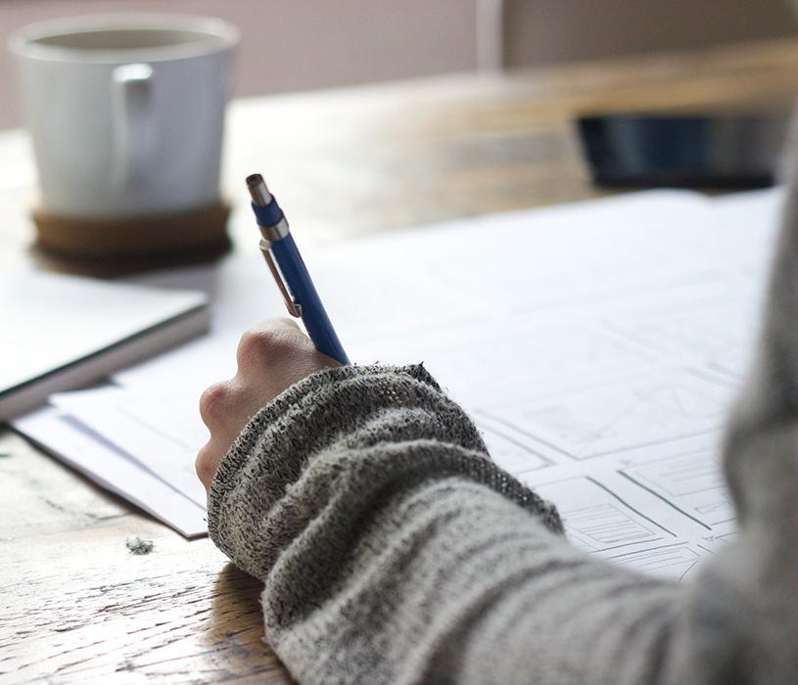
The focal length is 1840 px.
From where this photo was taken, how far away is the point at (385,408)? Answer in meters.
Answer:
approx. 0.542m
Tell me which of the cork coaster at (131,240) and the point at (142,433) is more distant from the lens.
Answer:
the cork coaster at (131,240)
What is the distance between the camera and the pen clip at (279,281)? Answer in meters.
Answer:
approx. 0.594m
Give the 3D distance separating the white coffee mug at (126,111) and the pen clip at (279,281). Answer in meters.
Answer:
approx. 0.230m
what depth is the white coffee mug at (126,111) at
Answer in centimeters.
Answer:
approx. 79.5cm
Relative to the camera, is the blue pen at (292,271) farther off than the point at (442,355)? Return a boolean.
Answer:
false
